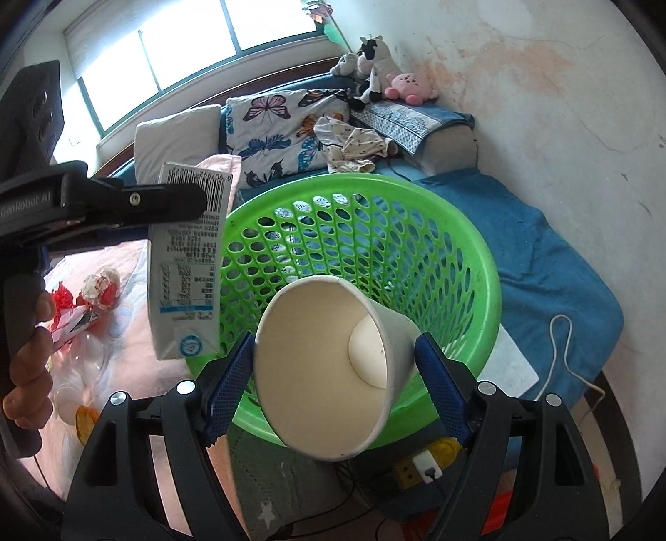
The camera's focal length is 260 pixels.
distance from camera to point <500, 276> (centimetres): 48.2
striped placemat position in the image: not in frame
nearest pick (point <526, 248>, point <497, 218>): point <526, 248>
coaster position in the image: no coaster in this image
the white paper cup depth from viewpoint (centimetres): 13.3
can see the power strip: true
